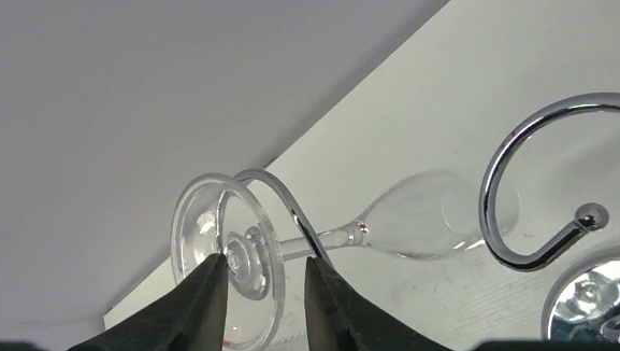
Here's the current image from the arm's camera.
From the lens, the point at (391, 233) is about 52.4 cm away.
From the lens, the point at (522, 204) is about 43.4 cm away.
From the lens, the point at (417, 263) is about 50.1 cm away.
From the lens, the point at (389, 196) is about 53.0 cm away.
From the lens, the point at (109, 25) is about 38.1 cm away.
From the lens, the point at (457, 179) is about 47.8 cm away.
